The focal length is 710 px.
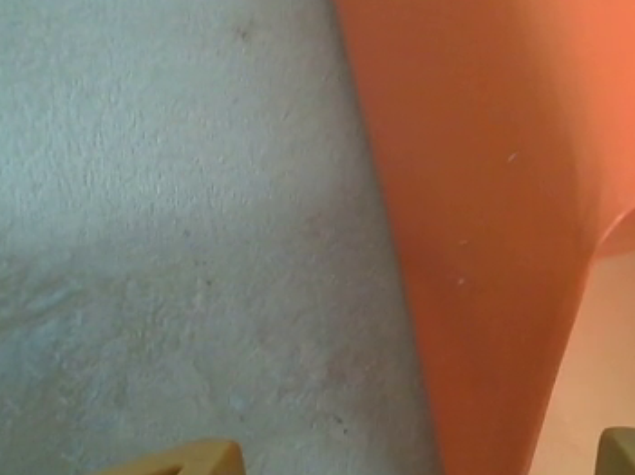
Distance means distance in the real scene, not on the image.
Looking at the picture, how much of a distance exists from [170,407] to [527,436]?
6.6cm

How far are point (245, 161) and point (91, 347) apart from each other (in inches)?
1.91

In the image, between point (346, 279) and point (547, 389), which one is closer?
point (547, 389)

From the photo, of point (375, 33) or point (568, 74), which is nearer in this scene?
point (568, 74)

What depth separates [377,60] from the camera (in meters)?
0.151

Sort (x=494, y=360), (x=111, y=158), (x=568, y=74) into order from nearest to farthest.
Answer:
(x=568, y=74) < (x=494, y=360) < (x=111, y=158)

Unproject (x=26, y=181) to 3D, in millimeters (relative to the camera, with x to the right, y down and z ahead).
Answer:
(-55, -11, 141)

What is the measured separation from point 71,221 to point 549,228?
90mm

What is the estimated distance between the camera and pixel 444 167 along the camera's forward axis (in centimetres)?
13.2

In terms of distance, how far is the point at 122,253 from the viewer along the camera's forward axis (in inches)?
5.62

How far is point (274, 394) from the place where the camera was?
0.476ft

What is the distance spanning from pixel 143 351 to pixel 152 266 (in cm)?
1.6

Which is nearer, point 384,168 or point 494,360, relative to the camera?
point 494,360

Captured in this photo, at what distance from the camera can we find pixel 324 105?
16.4cm

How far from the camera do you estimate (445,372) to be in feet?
0.462

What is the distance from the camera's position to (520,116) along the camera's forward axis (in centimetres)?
10.9

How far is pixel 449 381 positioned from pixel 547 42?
0.227 feet

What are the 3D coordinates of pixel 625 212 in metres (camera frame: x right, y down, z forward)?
(0.046, -0.004, 0.100)

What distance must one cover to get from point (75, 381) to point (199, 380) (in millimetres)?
22

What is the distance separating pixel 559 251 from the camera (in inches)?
4.11

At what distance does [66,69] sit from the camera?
14.8 centimetres

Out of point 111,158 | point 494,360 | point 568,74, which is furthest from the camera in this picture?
point 111,158

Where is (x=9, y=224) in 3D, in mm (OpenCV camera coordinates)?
(-56, -3, 138)
